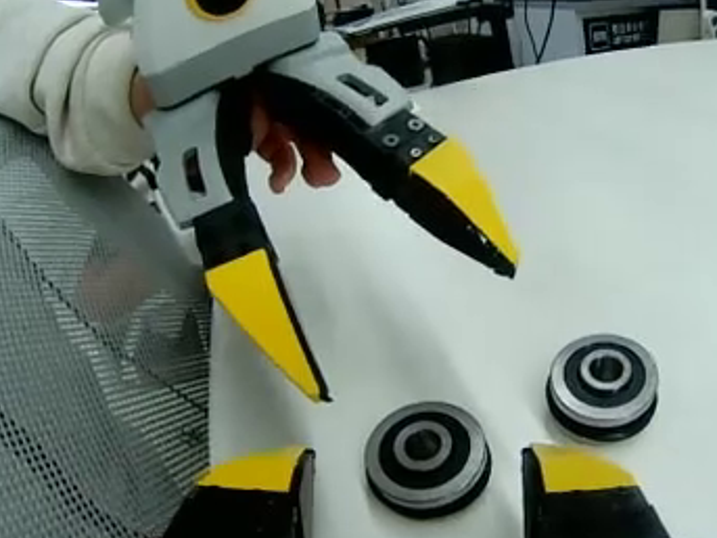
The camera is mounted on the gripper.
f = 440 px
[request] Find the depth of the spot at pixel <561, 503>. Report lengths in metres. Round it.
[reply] 0.08m from the camera.
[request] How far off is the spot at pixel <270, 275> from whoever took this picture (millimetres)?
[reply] The camera is 127mm from the spot at pixel <270, 275>.
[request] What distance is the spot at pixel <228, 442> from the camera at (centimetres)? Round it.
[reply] It's roughly 18cm from the lens.
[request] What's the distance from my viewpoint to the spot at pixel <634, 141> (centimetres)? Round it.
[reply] It's 31cm away.
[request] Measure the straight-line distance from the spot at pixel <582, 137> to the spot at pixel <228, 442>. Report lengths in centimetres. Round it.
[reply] That's roughly 36cm.
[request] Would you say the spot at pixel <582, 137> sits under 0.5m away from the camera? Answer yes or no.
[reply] yes
